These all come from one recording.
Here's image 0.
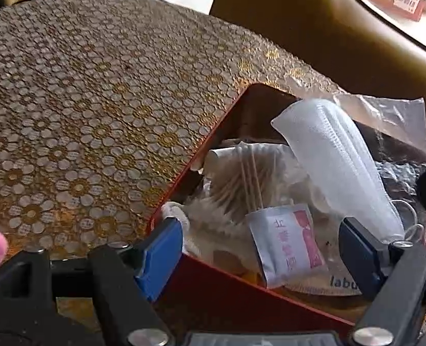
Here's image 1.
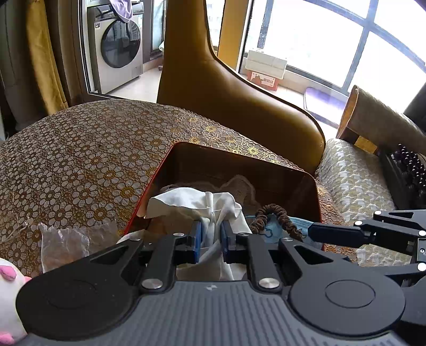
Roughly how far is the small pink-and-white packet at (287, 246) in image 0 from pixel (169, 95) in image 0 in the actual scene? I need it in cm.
23.6 centimetres
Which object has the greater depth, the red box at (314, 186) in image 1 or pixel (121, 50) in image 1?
pixel (121, 50) in image 1
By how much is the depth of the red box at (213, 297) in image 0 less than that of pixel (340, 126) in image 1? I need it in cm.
39.6 centimetres
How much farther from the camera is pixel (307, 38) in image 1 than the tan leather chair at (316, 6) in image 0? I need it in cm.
92.9 centimetres
